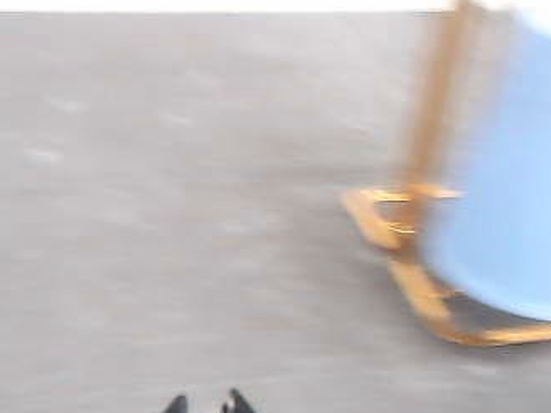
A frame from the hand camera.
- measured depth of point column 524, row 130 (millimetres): 306
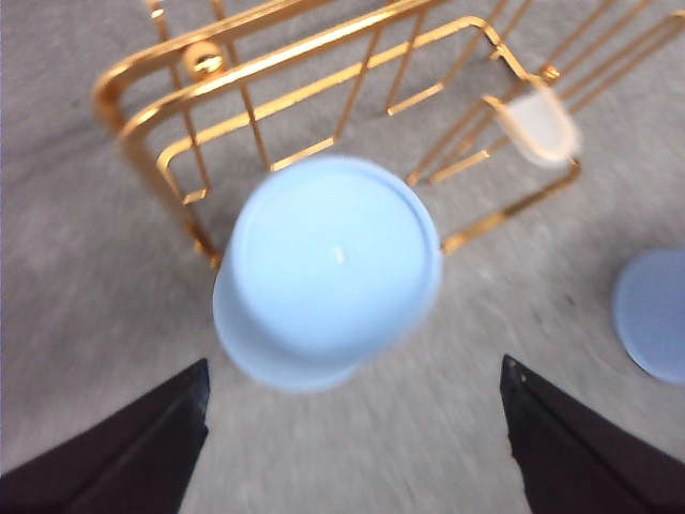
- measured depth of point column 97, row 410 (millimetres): 252
